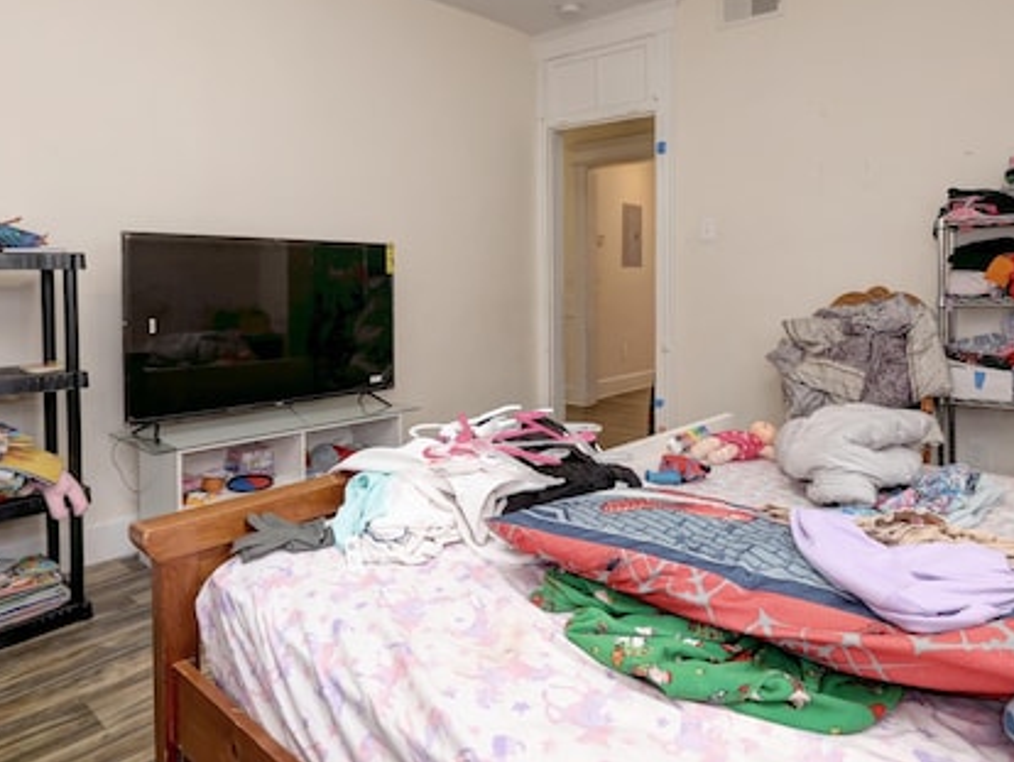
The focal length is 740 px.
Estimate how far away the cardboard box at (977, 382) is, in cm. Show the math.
Edge pixels: (950, 380), (1013, 384)
Real size ≈ 25.9 cm
Apparent size = √((1013 - 950)² + (384 - 380)²) = 63 px
Depth = focal length · real size / apparent size = 740 · 25.9 / 63 = 304.2 cm
